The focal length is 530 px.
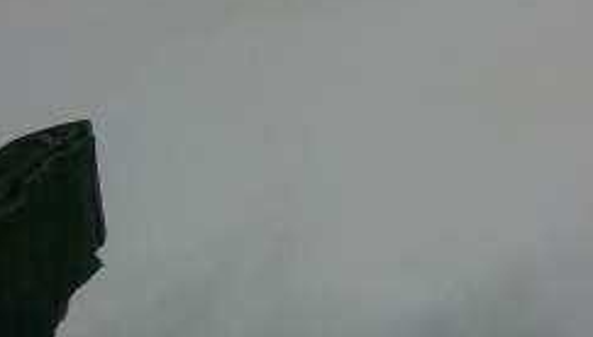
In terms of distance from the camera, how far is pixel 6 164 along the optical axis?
0.238 feet

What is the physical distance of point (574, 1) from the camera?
324mm

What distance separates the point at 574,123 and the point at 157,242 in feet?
0.623

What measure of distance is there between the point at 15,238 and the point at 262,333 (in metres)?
0.114

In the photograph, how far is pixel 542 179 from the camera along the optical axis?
8.44 inches

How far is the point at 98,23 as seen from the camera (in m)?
0.315

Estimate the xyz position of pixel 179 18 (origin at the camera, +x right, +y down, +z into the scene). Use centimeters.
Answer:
(-7.1, -9.1, 31.7)

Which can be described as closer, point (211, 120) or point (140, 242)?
point (140, 242)

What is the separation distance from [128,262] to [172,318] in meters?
0.029

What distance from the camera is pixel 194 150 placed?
0.232 metres

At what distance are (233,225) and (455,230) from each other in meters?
0.083

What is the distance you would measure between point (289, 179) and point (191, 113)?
64 mm

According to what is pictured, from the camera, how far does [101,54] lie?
0.290 meters

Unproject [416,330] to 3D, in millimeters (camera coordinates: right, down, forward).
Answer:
(38, 51, 170)

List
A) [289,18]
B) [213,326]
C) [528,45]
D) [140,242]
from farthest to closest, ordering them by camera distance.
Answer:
[289,18]
[528,45]
[140,242]
[213,326]

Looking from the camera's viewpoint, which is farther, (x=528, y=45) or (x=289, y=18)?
(x=289, y=18)

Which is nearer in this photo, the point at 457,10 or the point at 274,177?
the point at 274,177

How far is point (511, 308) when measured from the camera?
174 millimetres

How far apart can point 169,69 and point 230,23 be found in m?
0.056

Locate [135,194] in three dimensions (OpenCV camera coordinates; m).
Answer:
(-0.064, 0.010, 0.215)

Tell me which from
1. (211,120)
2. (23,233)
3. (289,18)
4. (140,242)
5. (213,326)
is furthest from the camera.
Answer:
(289,18)

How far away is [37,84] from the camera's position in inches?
10.64

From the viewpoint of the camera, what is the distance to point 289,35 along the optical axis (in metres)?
0.300
